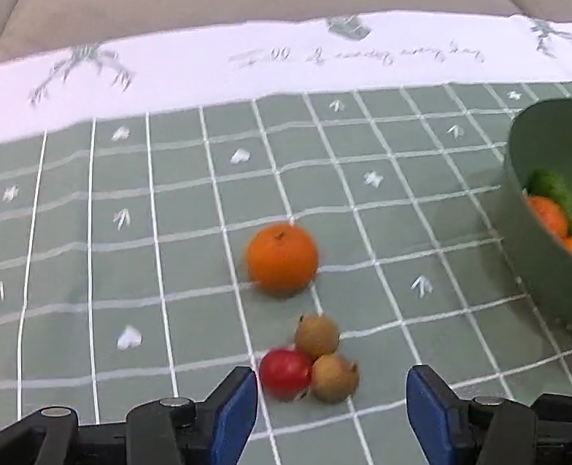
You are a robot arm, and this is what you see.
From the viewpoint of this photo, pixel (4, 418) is 274 mm away.
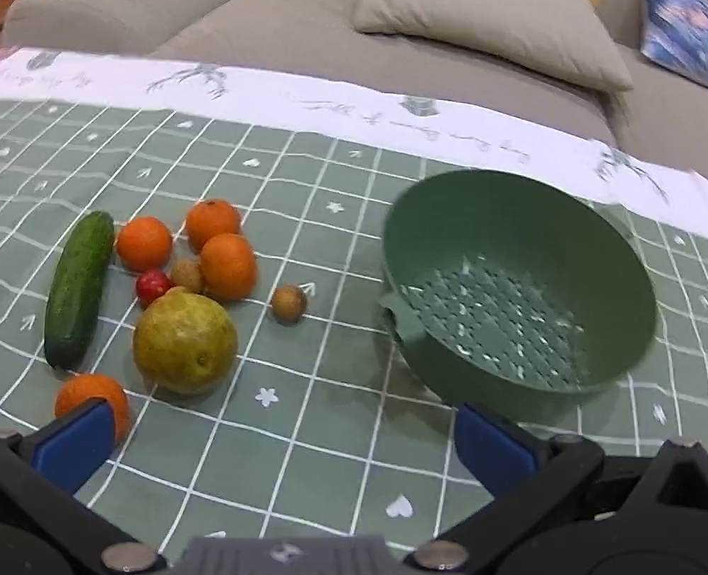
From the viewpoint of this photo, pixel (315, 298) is 394 mm away.
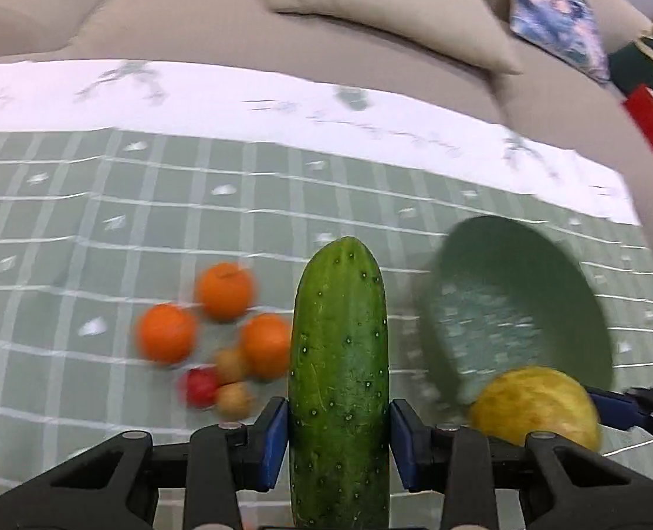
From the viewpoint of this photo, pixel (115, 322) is 303 mm away.
